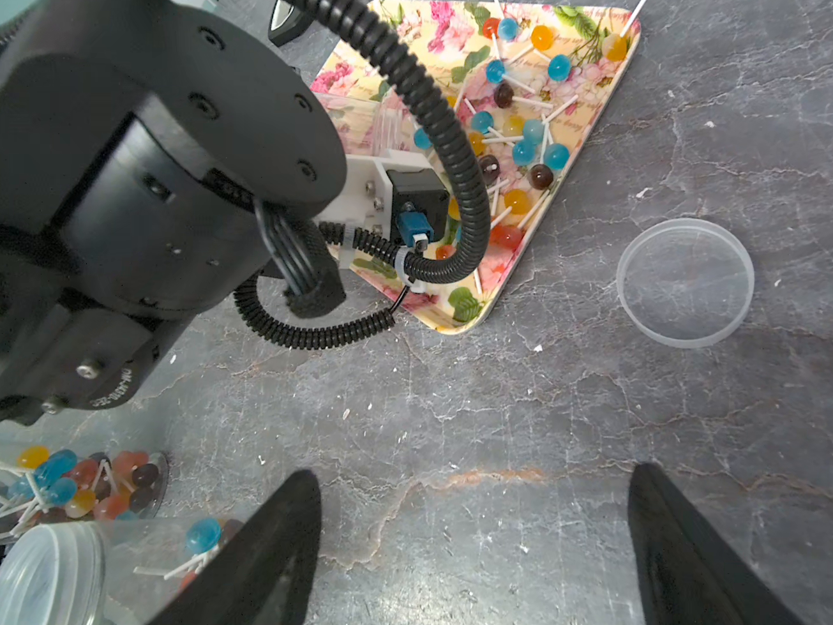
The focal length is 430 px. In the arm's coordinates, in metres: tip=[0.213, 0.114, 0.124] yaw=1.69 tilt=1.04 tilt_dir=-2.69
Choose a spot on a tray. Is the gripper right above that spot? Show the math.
Tray: at (463, 319)
Going straight down, the gripper lands at: (601, 507)
Offset right in the picture ~ -0.067 m
Offset up in the picture ~ 0.091 m
Picture right, in the arm's axes = (cos(yaw), sin(yaw)) = (cos(1.69), sin(1.69)) = (-0.119, 0.993)
Picture up, in the arm's axes = (-sin(yaw), cos(yaw)) = (-0.993, -0.119)
Move = offset right * picture right + offset up * picture up = -0.067 * (-0.119, 0.993) + 0.091 * (-0.993, -0.119) = (-0.082, -0.077) m
Target = tip + move = (0.213, 0.114) + (-0.082, -0.077) = (0.131, 0.037) m
Length of the move = sqrt((-0.082)**2 + (-0.077)**2) = 0.112 m
Lined up (within 0.02 m)? 0.112 >= 0.02, so no
